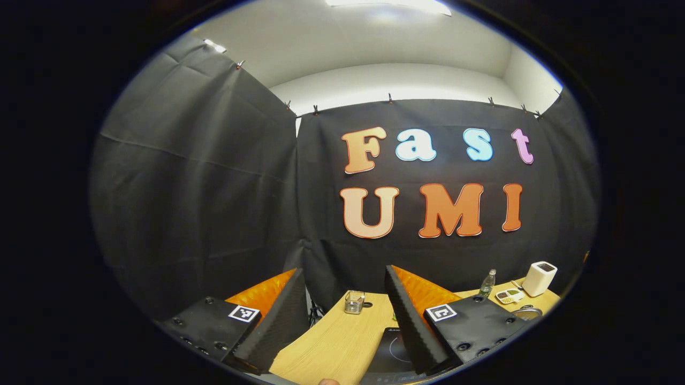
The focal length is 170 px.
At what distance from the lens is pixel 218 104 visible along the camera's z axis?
485mm

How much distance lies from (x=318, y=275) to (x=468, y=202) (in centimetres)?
103.0

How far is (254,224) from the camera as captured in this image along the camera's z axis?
2.337ft

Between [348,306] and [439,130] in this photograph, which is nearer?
[348,306]

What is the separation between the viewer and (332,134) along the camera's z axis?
1077 mm

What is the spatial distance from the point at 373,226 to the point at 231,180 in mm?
745

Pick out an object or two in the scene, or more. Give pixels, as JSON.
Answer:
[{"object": "cooktop", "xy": [389, 350]}]

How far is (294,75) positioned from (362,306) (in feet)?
8.47

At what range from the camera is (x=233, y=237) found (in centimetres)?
58.2

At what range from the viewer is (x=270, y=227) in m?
0.82

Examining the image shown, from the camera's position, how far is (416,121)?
0.87 m

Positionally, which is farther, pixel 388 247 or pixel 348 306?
pixel 388 247

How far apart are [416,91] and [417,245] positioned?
4.273 feet

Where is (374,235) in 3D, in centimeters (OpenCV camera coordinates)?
(17.3, 24.8, 89.2)

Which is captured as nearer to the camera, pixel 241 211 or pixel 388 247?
pixel 241 211

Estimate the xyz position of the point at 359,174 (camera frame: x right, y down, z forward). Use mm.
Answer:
(98, -135, 973)

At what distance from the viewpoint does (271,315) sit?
67mm

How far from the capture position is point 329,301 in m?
1.02
